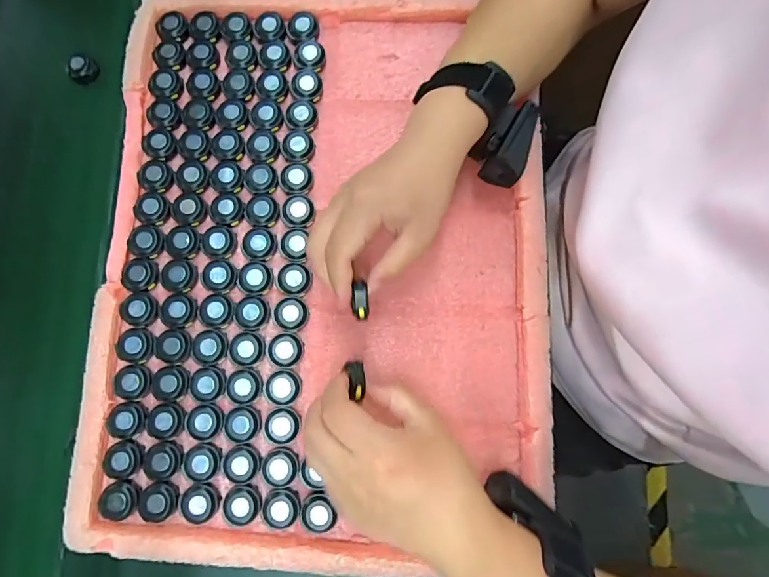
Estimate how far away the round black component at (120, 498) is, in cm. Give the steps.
Edge pixels: (117, 480), (117, 521)
Physical size ≈ 3.2 cm
Apparent size = 521 - 480 = 41 px
Focal length ≈ 430 px
Distance from the camera = focal length * physical size / apparent size = 430 * 3.2 / 41 = 33.6 cm
